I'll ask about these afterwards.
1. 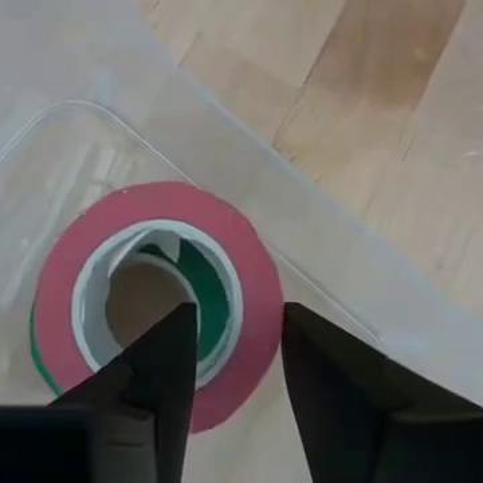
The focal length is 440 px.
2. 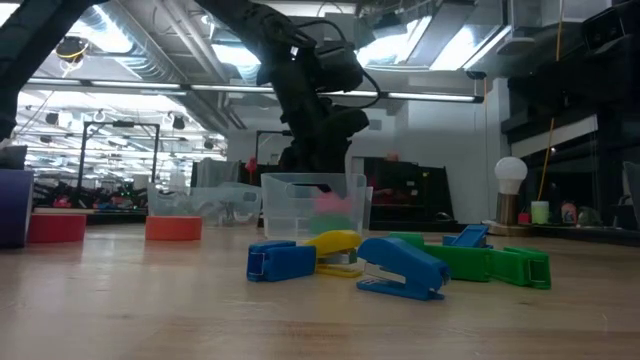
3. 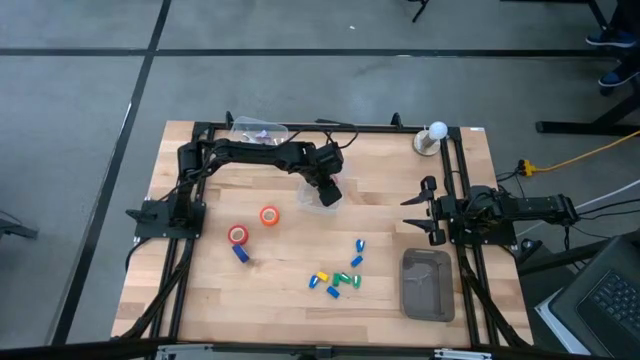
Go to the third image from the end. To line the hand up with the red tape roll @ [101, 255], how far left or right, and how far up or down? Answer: 3.4 centimetres left and 1.6 centimetres up
